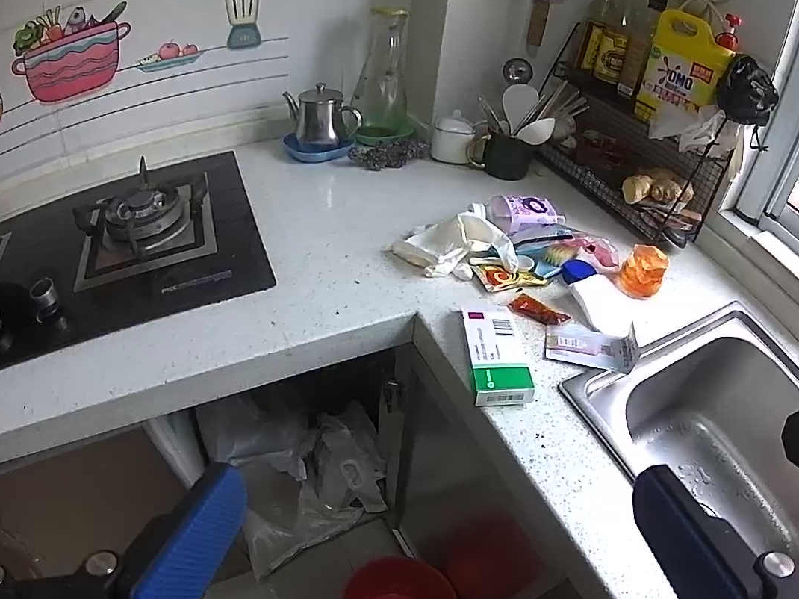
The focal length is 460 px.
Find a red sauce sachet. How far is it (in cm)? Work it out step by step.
Location: (538, 308)
Endpoints: (513, 299), (562, 324)
Apparent span = √((562 − 513)² + (324 − 299)²) = 55 px
True span ≈ 6.5 cm
Distance from the camera = focal length × true span / apparent span = 460 × 6.5 / 55 = 54.4 cm
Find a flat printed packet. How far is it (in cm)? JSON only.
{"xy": [590, 346], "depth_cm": 50.2}
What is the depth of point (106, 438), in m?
0.425
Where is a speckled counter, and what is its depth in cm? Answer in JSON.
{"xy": [346, 278], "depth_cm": 53.8}
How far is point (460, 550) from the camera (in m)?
0.666
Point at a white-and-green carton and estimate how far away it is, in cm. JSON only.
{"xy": [497, 358], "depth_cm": 44.1}
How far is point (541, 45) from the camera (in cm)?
75.0
